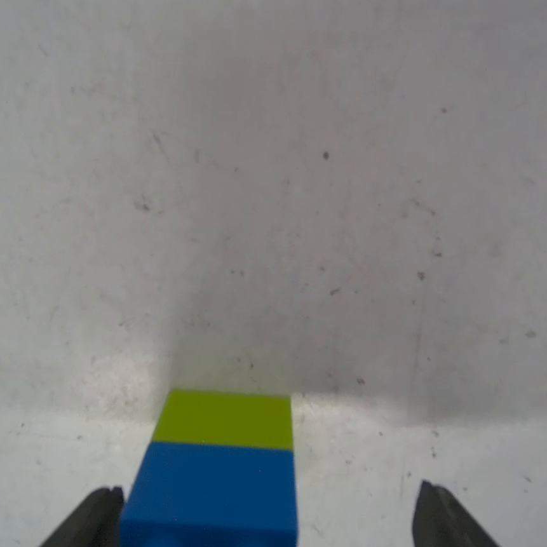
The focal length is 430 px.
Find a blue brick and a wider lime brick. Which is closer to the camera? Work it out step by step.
Blue brick: pixel (210, 511), depth ≈ 7.8 cm
Wider lime brick: pixel (202, 418), depth ≈ 10.1 cm
Comparison: 7.8 < 10.1
Closer to the camera: blue brick
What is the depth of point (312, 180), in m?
0.094
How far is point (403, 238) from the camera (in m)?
0.098
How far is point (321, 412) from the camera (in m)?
0.112
